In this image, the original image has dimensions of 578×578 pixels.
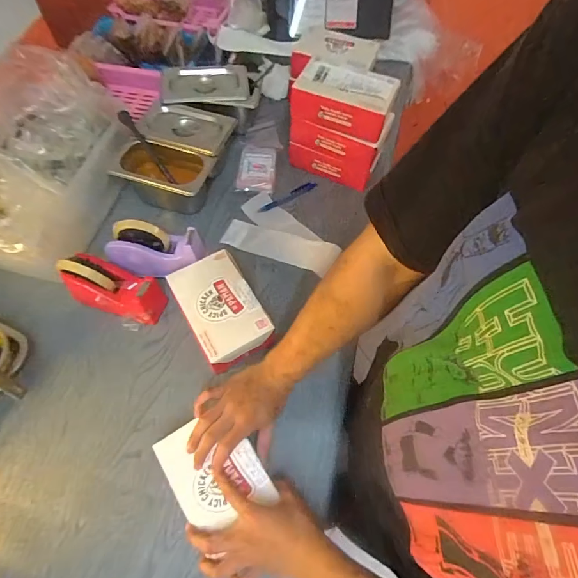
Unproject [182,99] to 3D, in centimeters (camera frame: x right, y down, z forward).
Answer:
(-22.1, -39.3, 81.2)

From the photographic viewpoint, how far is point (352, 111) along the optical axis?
0.694 m

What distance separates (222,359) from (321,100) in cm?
48.0

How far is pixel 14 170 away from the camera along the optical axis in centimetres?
65.2

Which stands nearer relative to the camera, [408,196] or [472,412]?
[472,412]

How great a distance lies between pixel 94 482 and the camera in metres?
0.548

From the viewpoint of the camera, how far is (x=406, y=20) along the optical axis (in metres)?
1.140

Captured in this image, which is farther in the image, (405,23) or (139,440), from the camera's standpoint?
(405,23)

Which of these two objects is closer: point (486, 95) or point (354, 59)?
point (486, 95)

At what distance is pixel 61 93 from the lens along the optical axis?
738mm

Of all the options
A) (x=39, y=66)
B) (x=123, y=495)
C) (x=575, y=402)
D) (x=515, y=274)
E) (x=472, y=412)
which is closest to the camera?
(x=575, y=402)

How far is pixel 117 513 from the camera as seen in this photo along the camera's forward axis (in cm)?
52.8

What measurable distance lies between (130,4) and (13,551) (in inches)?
47.32

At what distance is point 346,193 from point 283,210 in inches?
5.79

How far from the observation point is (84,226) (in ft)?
2.250

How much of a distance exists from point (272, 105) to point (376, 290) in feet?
2.350

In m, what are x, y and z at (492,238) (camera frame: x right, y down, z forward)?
(0.112, -0.028, 0.214)

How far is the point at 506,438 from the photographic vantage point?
8.29 inches

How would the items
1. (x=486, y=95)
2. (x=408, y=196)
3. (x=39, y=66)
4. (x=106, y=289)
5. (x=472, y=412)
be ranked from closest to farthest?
1. (x=472, y=412)
2. (x=486, y=95)
3. (x=408, y=196)
4. (x=106, y=289)
5. (x=39, y=66)

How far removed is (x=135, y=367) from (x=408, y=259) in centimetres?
46.7

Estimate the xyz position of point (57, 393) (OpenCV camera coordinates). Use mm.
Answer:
(-360, 163, 608)

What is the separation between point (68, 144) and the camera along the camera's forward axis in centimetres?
68.9

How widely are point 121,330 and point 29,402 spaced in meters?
0.167
